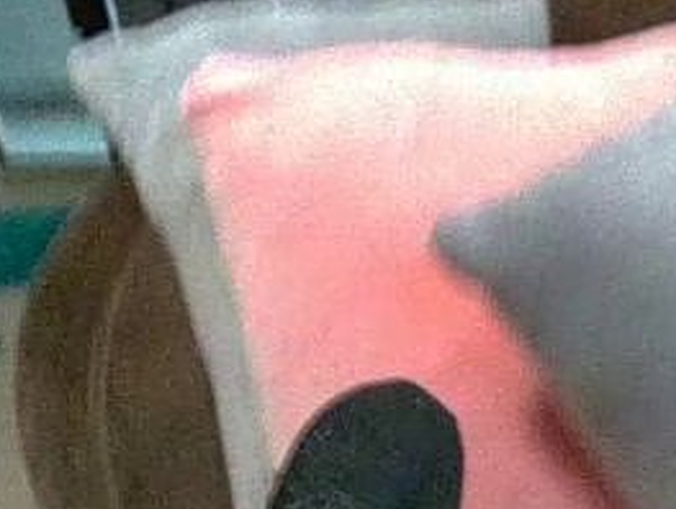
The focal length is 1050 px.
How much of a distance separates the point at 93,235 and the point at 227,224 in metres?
0.245

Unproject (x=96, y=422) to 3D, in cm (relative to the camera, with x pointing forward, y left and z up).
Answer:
(65.4, 14.1, -10.1)

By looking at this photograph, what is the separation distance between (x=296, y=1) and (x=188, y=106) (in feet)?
0.553

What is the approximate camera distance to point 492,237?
345 mm

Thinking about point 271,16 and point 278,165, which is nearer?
point 278,165

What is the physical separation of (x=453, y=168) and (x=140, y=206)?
0.295m

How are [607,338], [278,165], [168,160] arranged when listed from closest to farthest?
[607,338] → [278,165] → [168,160]

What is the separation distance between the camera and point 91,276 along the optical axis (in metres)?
0.671

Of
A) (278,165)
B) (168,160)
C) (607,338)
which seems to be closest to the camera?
(607,338)

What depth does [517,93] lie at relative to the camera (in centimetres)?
45.7

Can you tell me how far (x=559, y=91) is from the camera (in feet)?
1.513

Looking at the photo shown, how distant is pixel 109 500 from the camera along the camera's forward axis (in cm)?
66.3

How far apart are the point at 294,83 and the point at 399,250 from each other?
0.278 ft

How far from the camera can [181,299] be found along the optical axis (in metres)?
0.650

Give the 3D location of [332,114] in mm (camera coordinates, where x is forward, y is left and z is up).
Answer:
(448, 1, 57)

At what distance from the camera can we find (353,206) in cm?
43.7

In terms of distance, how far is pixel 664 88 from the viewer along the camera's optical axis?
476 mm

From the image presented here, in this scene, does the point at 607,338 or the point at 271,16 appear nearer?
the point at 607,338

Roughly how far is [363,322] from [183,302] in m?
0.240

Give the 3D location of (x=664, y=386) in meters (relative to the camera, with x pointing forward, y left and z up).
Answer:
(0.330, -0.105, -0.042)

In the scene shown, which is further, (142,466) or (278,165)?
(142,466)

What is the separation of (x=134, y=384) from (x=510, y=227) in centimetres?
36.3

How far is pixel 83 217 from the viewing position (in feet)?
2.324
